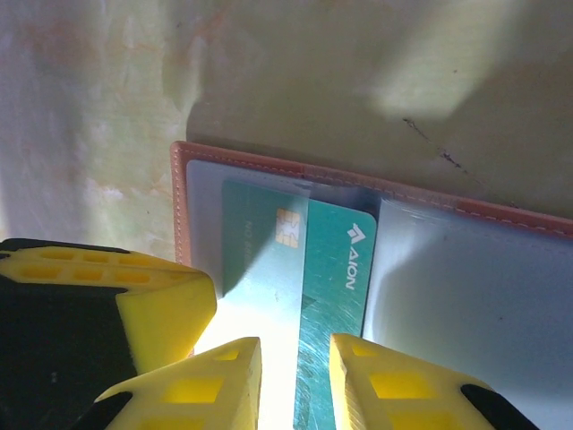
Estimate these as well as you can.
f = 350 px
camera to pixel (415,249) distance pls
(1) 0.09 m
(2) 0.15 m
(1)
which one is more distant pixel (69,107) or the teal credit card @ (336,268)
(1) the teal credit card @ (336,268)
(2) pixel (69,107)
(2)
Find the depth of pixel (355,305).
(1) 0.03 m
(2) 0.10 m
(3) 0.06 m
(4) 0.18 m
(2)
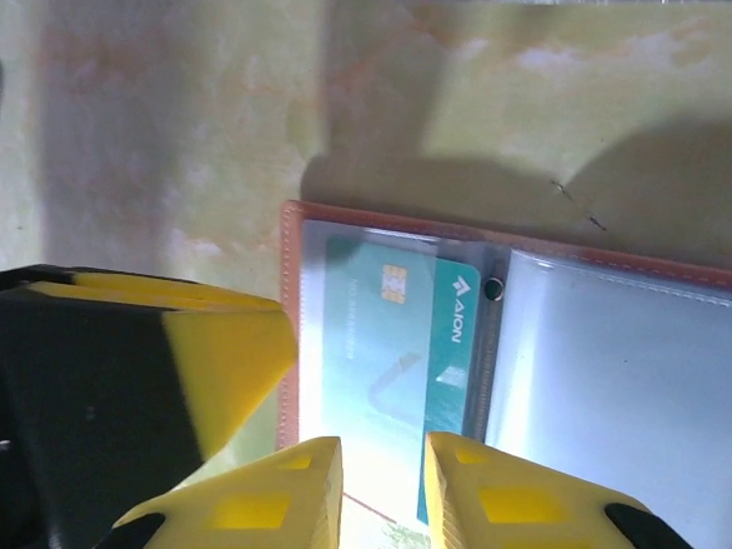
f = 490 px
camera to the pale teal card @ (376,328) distance pls
(1) 0.15 m
(2) 0.21 m
(1)
which one is more distant pixel (687,33) or pixel (80,279)
(1) pixel (687,33)
(2) pixel (80,279)
(2)
Find the depth of the darker teal card @ (451,342).
(1) 0.14 m
(2) 0.06 m
(3) 0.29 m
(1)
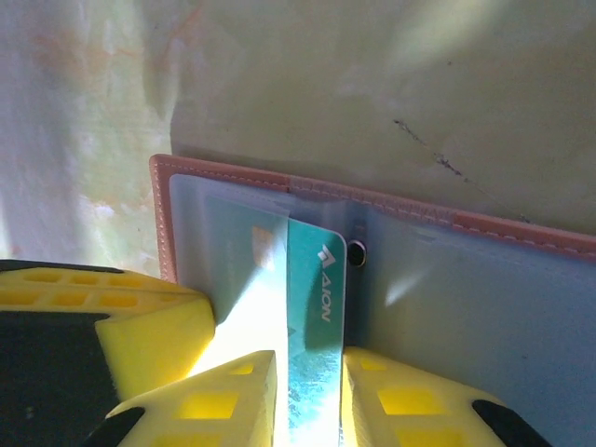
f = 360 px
camera to pixel (153,107) distance pls
(1) 0.26 m
(2) 0.13 m
(3) 0.06 m
(4) 0.54 m
(2)
which one is more distant the teal credit card @ (321,280) or pixel (518,270)
(1) pixel (518,270)
(2) the teal credit card @ (321,280)
(2)
Find the depth of pixel (394,164).
(1) 0.14 m
(2) 0.08 m
(2)
